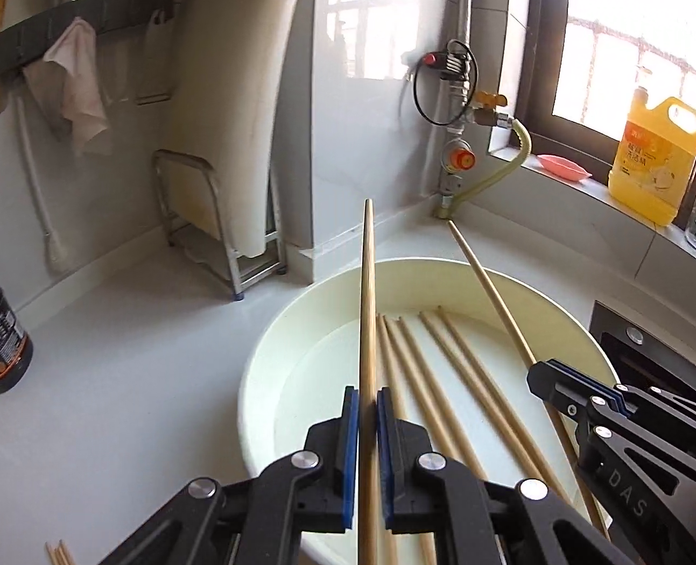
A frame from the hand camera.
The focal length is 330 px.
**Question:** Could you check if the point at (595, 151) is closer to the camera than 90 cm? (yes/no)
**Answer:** yes

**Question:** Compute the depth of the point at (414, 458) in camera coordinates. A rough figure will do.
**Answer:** 8 cm

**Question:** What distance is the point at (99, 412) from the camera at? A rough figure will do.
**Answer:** 24 cm

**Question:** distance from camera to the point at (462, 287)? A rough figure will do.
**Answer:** 32 cm

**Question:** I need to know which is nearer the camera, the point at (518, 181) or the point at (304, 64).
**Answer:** the point at (304, 64)

